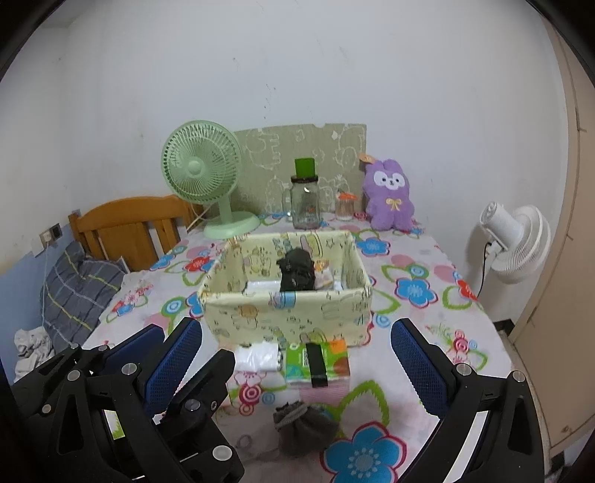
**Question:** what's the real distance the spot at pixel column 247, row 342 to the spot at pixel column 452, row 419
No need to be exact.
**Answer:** 0.26 m.

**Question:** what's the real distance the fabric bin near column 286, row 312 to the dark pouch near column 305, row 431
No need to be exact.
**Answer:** 0.13 m.

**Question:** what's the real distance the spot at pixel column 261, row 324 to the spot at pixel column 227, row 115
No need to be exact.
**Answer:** 0.64 m.

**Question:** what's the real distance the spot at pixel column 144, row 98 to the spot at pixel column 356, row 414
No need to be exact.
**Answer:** 1.02 m.

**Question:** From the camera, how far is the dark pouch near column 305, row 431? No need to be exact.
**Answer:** 0.16 m.

